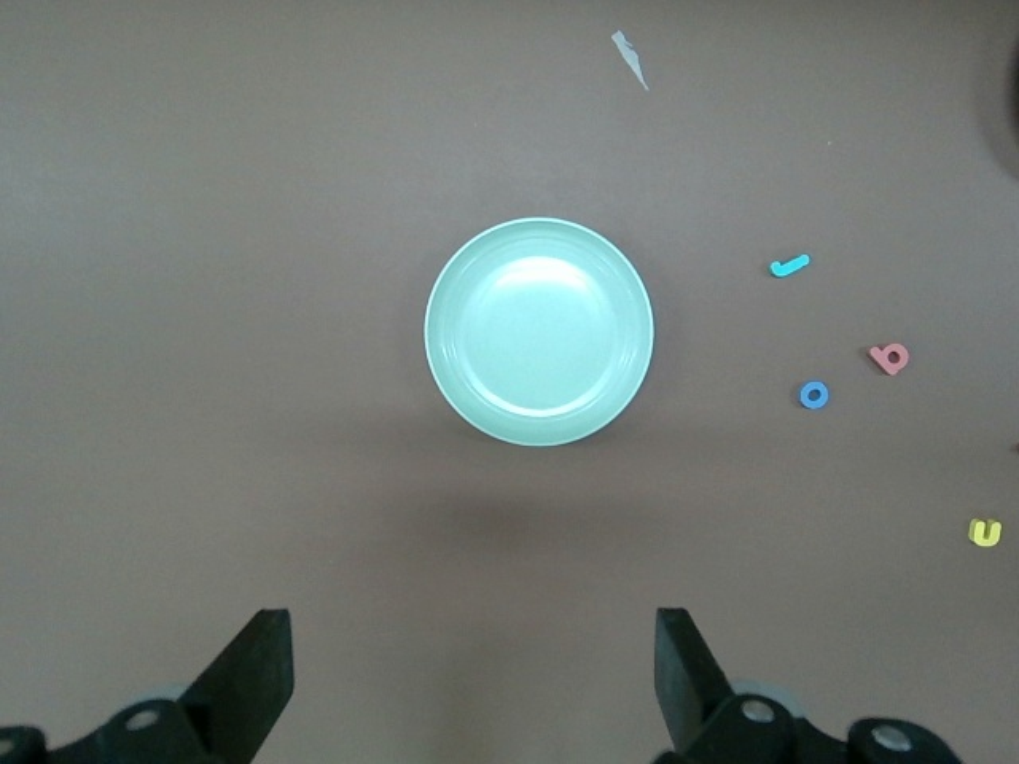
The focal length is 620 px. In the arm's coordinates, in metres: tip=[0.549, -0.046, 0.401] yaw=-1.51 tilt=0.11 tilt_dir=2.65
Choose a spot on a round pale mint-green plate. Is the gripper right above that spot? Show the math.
Round pale mint-green plate: at (538, 322)
Going straight down, the gripper lands at: (528, 378)
Error right in the image: about 0.009 m
Error up in the image: about 0.050 m
Image right, in the arm's axes = (cos(yaw), sin(yaw)) = (cos(-1.51), sin(-1.51)) = (0.061, -0.998)
Image up, in the arm's axes = (-sin(yaw), cos(yaw)) = (0.998, 0.061)
Move = error right * image right + error up * image up = 0.009 * (0.061, -0.998) + 0.050 * (0.998, 0.061) = (0.050, -0.006) m
Goal = tip + move = (0.549, -0.046) + (0.050, -0.006) = (0.599, -0.052) m
Distance to move = sqrt(0.050^2 + (-0.006)^2) = 0.050 m
Lined up (within 0.02 m)? 0.050 >= 0.02, so no
